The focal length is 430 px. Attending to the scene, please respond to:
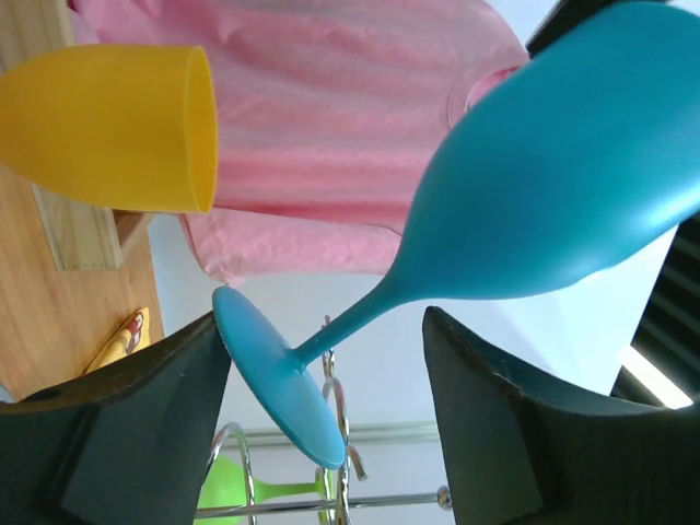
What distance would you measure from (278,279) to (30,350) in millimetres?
412

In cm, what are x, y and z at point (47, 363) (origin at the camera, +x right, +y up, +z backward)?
(-26.2, -9.1, -36.8)

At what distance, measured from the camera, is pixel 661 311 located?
2412 mm

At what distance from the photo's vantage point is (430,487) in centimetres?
81.9

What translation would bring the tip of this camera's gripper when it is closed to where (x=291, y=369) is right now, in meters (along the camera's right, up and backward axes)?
(-0.013, -0.019, -0.002)

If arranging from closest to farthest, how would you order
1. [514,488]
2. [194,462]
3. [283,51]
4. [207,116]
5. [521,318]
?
[514,488]
[194,462]
[207,116]
[283,51]
[521,318]

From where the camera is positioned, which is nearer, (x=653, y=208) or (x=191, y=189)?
(x=653, y=208)

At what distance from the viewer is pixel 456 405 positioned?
0.332 ft

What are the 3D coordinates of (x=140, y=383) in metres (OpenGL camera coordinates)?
(-0.039, -0.023, -0.080)

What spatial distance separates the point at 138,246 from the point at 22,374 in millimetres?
283

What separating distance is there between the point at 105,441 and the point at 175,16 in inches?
20.68

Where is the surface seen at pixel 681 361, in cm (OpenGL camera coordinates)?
(178.8, -54.3, -224.5)

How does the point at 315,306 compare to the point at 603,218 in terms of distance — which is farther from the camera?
the point at 315,306

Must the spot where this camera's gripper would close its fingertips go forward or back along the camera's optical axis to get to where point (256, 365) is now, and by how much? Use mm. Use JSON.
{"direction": "back", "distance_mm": 26}

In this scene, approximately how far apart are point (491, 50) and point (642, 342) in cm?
258.9

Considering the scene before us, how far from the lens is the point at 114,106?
17.8 cm

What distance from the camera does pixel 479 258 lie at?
14.6cm

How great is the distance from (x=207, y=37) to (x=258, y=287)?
15.40 inches

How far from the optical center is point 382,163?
0.406m

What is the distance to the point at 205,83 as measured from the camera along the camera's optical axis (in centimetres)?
23.8

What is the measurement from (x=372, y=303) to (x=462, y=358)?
0.065m

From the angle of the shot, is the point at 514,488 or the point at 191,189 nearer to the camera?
the point at 514,488

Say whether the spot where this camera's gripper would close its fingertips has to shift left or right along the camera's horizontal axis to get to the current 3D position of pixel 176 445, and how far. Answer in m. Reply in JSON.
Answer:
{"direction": "left", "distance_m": 0.031}

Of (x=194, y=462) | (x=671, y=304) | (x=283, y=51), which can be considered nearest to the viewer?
(x=194, y=462)

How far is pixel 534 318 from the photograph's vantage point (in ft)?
2.790

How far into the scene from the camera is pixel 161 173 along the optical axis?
0.188m

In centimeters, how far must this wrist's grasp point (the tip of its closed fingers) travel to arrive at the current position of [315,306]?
62.2
